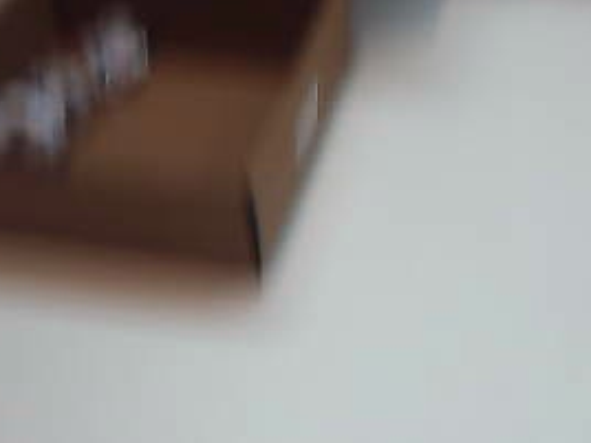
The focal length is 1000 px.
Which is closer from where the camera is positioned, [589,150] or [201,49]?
[589,150]

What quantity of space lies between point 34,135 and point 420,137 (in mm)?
226

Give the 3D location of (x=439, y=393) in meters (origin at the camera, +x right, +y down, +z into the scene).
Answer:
(0.067, 0.080, 0.462)

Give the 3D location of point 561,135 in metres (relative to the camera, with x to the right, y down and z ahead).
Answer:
(0.157, -0.051, 0.584)

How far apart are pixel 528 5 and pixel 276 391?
35.3cm

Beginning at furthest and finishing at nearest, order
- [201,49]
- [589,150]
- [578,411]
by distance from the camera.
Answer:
[201,49] → [589,150] → [578,411]

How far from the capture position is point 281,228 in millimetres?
541

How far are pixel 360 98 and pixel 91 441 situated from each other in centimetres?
27.8

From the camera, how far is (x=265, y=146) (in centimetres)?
49.9

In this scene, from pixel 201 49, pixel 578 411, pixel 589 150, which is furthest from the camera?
pixel 201 49

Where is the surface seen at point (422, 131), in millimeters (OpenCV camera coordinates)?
(76, -54, 600)

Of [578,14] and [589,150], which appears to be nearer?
[589,150]

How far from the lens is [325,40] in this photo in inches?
23.02

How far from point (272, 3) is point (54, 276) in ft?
0.695

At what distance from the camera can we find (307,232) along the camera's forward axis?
54.8 cm

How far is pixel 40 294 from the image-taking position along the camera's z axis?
1.753 ft

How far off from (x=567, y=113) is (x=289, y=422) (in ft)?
0.880

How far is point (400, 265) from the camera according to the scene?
0.523m

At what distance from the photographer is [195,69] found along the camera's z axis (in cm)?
66.1

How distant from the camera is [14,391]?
19.27 inches

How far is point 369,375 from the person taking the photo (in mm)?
474

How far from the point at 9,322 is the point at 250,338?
12.5 centimetres
